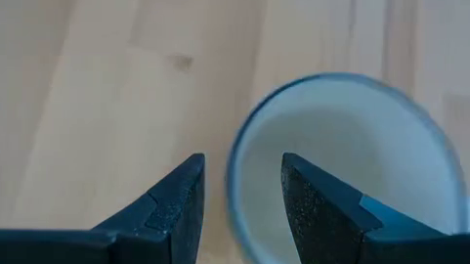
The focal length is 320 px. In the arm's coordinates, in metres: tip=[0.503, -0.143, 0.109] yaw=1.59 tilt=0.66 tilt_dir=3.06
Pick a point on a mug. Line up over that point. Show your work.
Mug: pixel (334, 117)
Where the gripper would land: (217, 186)
Offset right in the picture ≈ 0.039 m
Offset up in the picture ≈ 0.019 m
Picture right, in the arm's axes = (cos(yaw), sin(yaw)) = (cos(1.59), sin(1.59)) = (-0.019, 1.000)
Picture up, in the arm's axes = (-sin(yaw), cos(yaw)) = (-1.000, -0.019)
Move = offset right × picture right + offset up × picture up = 0.039 × (-0.019, 1.000) + 0.019 × (-1.000, -0.019) = (-0.020, 0.039) m
New position = tip + move = (0.503, -0.143) + (-0.020, 0.039) = (0.483, -0.104) m
Length of the move = √((-0.020)² + 0.039²) = 0.044 m
Lined up before moving (within 0.02 m)? 0.044 ≥ 0.02, so no
